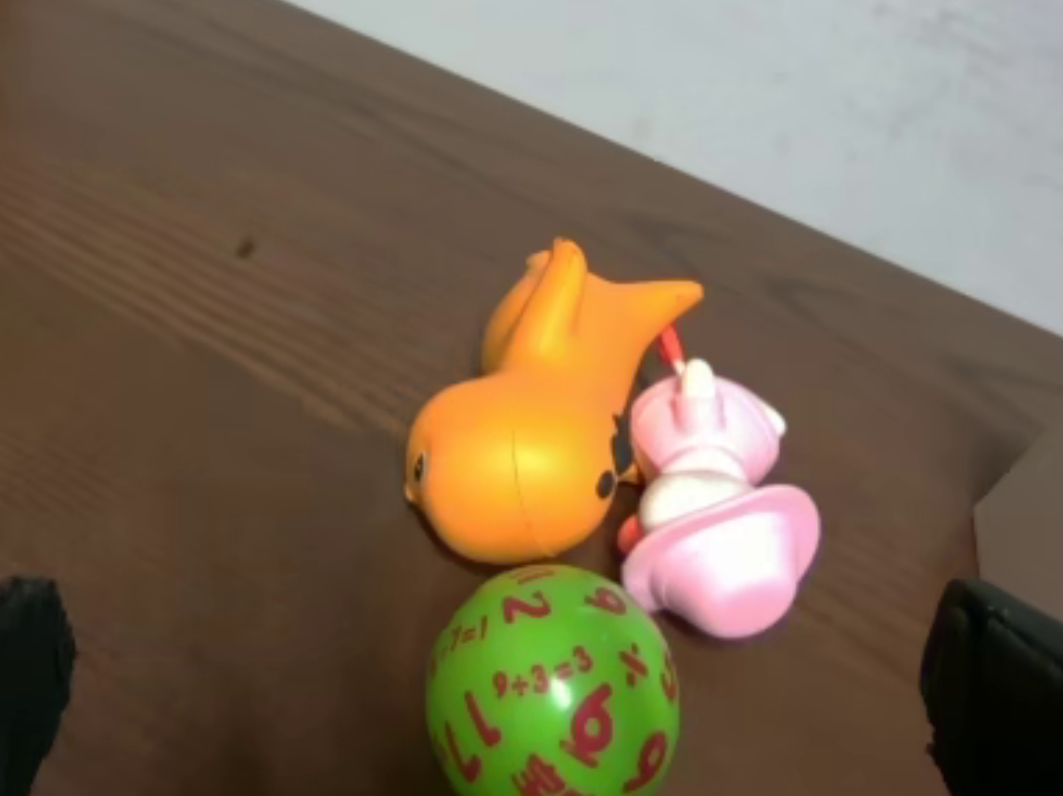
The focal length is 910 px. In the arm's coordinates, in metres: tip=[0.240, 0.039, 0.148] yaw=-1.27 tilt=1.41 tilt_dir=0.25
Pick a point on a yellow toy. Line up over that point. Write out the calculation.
Yellow toy: pixel (510, 485)
Going straight down, the gripper lands: below the picture
Gap right in the picture ≈ 0.045 m
Gap up in the picture ≈ 0.134 m
Picture right, in the arm's axes = (cos(yaw), sin(yaw)) = (cos(-1.27), sin(-1.27)) = (0.296, -0.955)
Picture up, in the arm's axes = (-sin(yaw), cos(yaw)) = (0.955, 0.296)
Move = gap right × picture right + gap up × picture up = 0.045 × (0.296, -0.955) + 0.134 × (0.955, 0.296) = (0.141, -0.003) m
Goal = tip + move = (0.240, 0.039) + (0.141, -0.003) = (0.381, 0.036) m
Length of the move = √(0.141² + (-0.003)²) = 0.141 m
Lined up already (within 0.02 m)? 0.141 ≥ 0.02, so no
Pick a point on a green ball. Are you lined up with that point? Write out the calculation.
Green ball: pixel (552, 686)
Going straight down, the gripper lands: below the picture
Gap right in the picture ≈ 0.051 m
Gap up in the picture ≈ 0.064 m
Picture right, in the arm's axes = (cos(yaw), sin(yaw)) = (cos(-1.27), sin(-1.27)) = (0.296, -0.955)
Picture up, in the arm's axes = (-sin(yaw), cos(yaw)) = (0.955, 0.296)
Move = gap right × picture right + gap up × picture up = 0.051 × (0.296, -0.955) + 0.064 × (0.955, 0.296) = (0.076, -0.030) m
Goal = tip + move = (0.240, 0.039) + (0.076, -0.030) = (0.316, 0.009) m
Length of the move = √(0.076² + (-0.030)²) = 0.082 m
Lined up (within 0.02 m)? 0.082 ≥ 0.02, so no
